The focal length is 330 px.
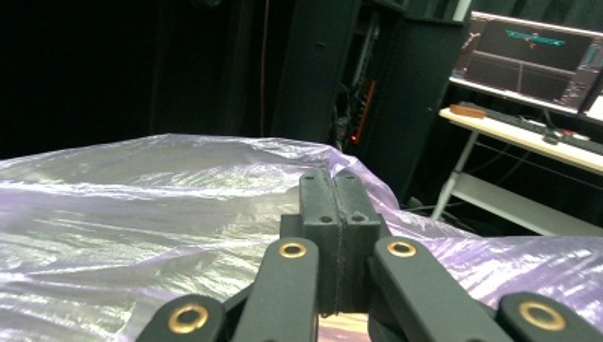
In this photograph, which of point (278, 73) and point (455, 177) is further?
point (455, 177)

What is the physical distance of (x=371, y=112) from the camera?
6.990ft

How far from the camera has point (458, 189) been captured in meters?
1.882

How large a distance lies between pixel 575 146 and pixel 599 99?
27.9 centimetres

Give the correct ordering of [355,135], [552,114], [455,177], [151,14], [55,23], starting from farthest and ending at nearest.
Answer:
[355,135] > [455,177] > [552,114] > [151,14] > [55,23]

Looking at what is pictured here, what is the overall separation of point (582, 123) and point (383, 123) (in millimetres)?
946

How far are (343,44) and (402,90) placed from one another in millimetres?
513

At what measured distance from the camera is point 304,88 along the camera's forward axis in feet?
5.451

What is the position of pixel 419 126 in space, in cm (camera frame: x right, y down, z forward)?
(61.9, -23.4, 172.7)

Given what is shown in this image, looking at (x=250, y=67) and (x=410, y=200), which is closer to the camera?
(x=250, y=67)

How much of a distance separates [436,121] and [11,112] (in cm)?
191.1

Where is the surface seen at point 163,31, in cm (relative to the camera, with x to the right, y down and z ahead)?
(-60.2, -61.2, 142.1)

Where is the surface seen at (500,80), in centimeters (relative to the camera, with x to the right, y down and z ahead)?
(99.6, -44.9, 163.6)

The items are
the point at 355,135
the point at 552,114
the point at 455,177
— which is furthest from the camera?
the point at 355,135

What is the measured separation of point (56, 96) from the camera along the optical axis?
4.239ft

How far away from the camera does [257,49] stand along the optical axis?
61.29 inches

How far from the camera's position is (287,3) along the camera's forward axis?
148.1 centimetres

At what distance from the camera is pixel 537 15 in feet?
5.458

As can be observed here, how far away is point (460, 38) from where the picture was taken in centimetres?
153.4

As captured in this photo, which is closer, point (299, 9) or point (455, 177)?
point (299, 9)

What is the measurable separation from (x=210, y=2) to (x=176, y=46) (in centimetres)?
24.9

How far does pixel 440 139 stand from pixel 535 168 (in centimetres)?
49.4

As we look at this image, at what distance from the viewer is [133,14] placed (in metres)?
1.321
